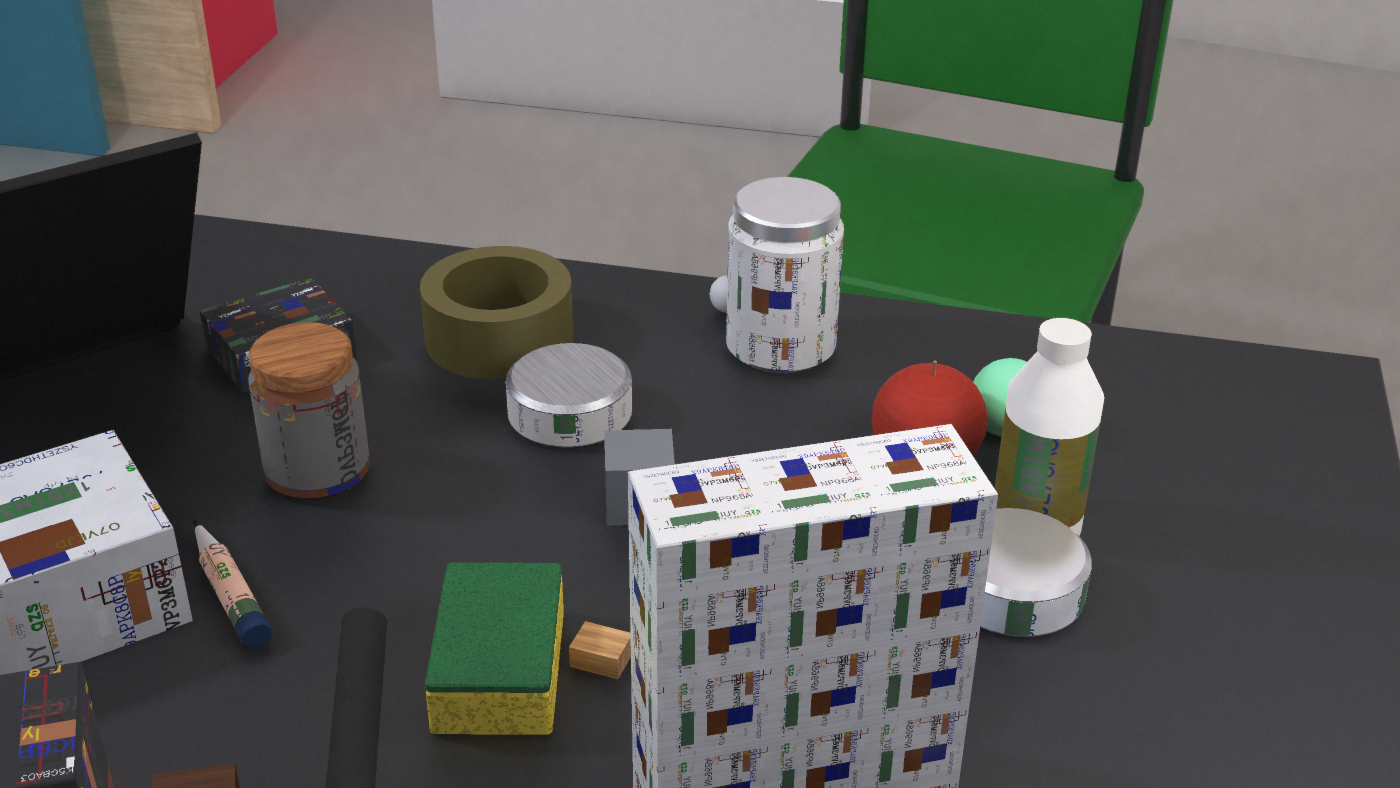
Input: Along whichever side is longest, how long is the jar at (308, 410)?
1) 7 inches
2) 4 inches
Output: 2
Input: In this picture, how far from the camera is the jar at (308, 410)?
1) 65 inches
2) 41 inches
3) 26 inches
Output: 2
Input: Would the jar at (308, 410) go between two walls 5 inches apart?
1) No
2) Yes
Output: 2
